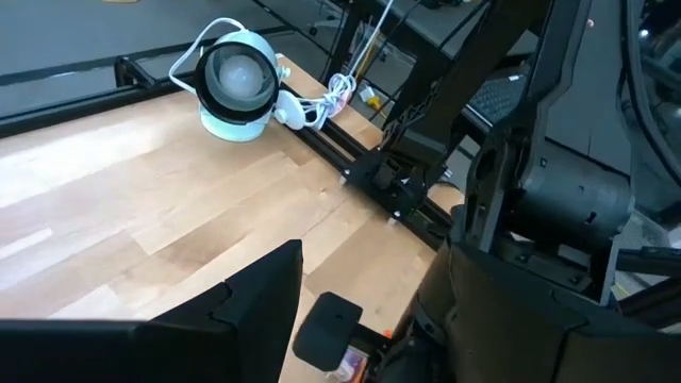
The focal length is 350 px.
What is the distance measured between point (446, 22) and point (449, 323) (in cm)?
91.2

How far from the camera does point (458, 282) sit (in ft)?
0.328

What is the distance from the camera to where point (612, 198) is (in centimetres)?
17.8

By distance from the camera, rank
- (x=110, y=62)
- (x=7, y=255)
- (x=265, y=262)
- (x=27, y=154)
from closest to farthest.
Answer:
(x=265, y=262), (x=7, y=255), (x=27, y=154), (x=110, y=62)

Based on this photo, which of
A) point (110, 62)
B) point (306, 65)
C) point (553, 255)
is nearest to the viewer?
point (553, 255)

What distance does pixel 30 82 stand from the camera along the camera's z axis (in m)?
1.681

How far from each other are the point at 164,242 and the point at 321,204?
0.747 feet

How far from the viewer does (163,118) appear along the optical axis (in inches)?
21.36

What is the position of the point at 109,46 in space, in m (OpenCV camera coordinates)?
(-1.429, -0.906, 2.075)

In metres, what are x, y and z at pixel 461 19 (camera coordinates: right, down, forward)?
(0.337, -0.502, 0.979)

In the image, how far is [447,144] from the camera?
18.35 inches

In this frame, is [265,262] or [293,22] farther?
[293,22]

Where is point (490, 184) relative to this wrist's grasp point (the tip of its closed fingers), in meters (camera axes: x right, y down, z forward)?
(0.075, -0.025, 0.091)

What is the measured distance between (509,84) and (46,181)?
1030mm

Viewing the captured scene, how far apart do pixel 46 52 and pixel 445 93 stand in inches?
92.56

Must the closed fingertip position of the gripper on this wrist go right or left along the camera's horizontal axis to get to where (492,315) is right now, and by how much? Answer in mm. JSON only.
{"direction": "right", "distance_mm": 25}

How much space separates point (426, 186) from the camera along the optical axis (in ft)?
1.889

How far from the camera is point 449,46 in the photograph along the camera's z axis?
0.823 metres

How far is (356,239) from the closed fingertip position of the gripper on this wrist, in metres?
0.414

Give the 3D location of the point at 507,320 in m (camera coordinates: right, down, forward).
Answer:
(0.036, 0.027, 0.075)

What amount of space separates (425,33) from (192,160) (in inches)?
24.86

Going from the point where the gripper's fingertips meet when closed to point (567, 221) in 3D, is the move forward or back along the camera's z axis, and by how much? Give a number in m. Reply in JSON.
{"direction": "forward", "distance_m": 0.069}

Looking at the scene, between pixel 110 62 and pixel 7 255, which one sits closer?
pixel 7 255

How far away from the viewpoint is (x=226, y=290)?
0.231ft

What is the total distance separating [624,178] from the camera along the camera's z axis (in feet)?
0.612

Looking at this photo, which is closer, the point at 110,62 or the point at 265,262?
the point at 265,262

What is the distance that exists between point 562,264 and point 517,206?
4.1 cm
